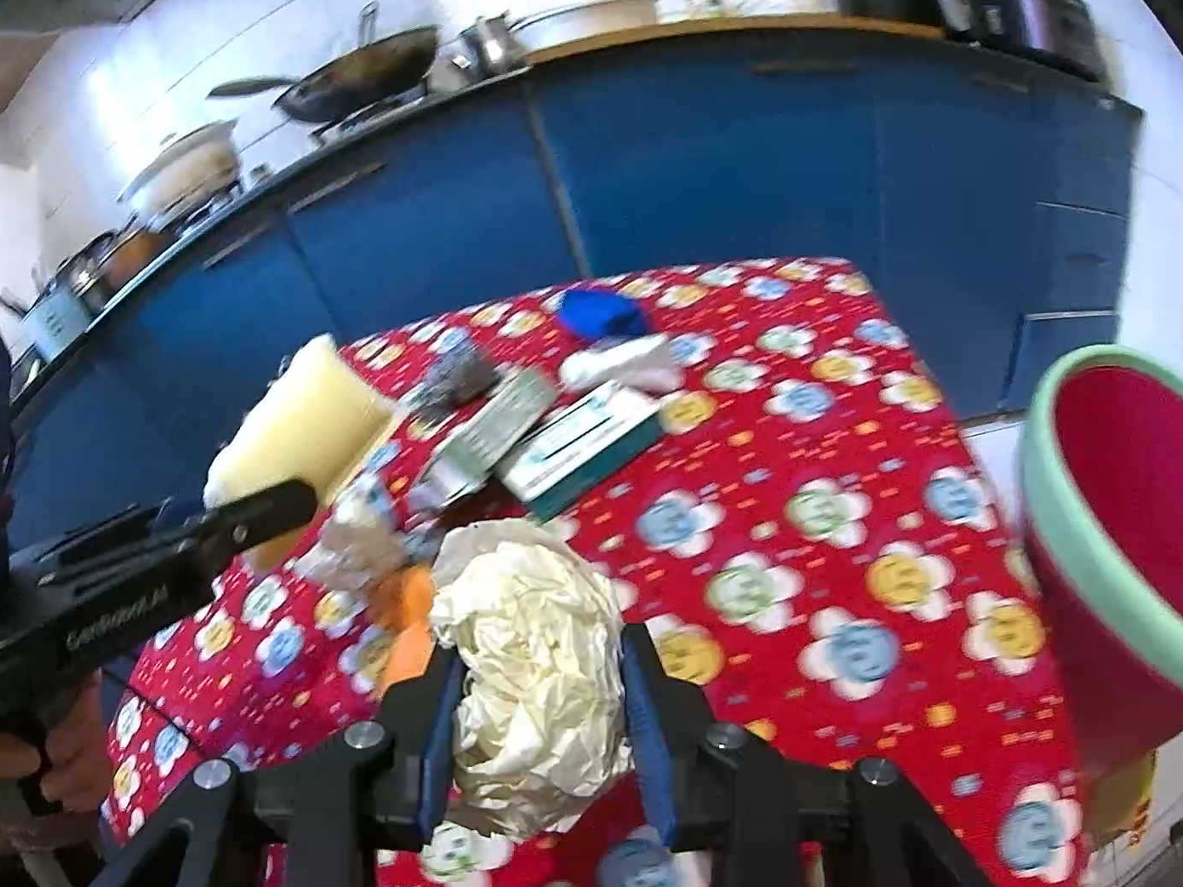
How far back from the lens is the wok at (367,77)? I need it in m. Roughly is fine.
0.59 metres
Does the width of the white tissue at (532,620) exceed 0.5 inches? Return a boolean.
true
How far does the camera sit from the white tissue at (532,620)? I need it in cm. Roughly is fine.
11 centimetres
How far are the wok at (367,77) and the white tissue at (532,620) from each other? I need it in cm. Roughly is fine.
90 centimetres
